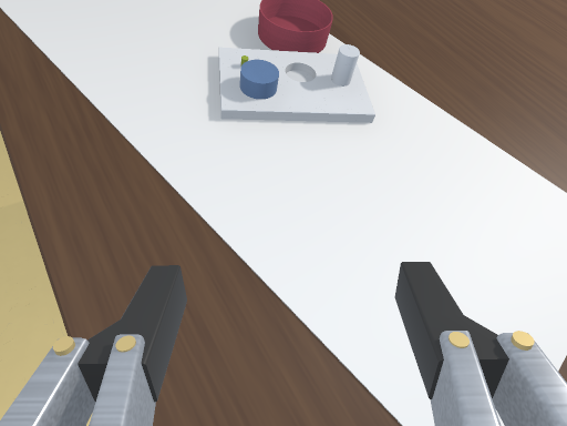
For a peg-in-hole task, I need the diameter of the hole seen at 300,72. ~3.1 centimeters
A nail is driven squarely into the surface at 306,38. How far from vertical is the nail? ~90°
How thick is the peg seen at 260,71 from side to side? ~3.5 centimeters
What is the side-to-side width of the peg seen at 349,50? ~2.0 centimeters
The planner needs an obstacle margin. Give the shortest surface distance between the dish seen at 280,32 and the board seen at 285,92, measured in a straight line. ~0.6 centimeters
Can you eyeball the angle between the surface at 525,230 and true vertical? ~90°
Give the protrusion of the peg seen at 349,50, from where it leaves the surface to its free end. ~3.2 centimeters
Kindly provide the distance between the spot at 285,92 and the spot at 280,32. ~7.9 centimeters
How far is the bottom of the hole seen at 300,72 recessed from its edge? ~0.9 centimeters
